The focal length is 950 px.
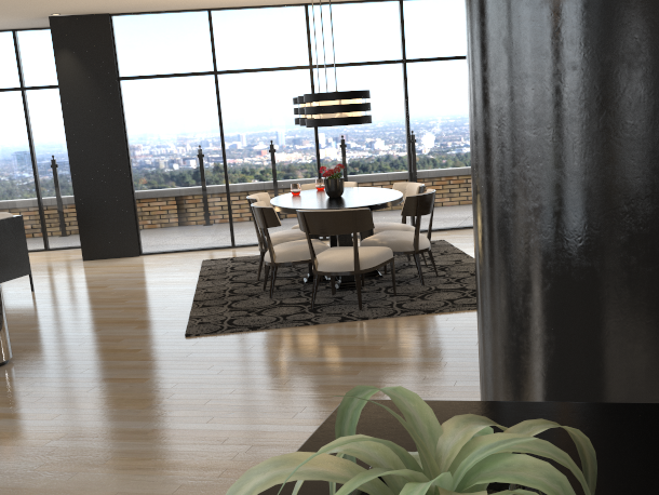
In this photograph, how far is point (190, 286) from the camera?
9126 millimetres

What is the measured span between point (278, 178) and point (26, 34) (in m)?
3.65

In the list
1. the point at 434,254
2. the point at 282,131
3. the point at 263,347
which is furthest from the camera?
the point at 282,131

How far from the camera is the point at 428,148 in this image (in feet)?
38.2

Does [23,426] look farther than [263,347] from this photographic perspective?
No

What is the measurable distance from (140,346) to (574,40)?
5.05 meters

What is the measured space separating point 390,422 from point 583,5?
130 centimetres

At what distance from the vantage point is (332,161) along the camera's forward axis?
38.0ft

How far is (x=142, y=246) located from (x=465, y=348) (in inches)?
249

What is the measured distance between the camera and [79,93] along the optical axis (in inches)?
439

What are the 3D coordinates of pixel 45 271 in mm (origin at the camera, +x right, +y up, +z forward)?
(-3131, -282, 10778)

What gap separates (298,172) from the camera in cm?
1156

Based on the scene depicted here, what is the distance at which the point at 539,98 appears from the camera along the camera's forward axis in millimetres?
2372

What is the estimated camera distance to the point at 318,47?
37.3 ft

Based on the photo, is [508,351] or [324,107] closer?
[508,351]

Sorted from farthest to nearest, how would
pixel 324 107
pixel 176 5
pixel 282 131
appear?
pixel 282 131 > pixel 176 5 > pixel 324 107

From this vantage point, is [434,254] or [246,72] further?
[246,72]

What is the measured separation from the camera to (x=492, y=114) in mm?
2454

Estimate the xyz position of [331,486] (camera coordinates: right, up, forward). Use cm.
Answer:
(0, -24, 95)

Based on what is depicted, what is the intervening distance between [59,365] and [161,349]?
68cm

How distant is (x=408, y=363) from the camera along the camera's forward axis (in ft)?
19.1

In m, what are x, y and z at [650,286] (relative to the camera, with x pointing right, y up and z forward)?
(0.84, -0.10, 2.44)

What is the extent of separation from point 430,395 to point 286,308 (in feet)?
8.93
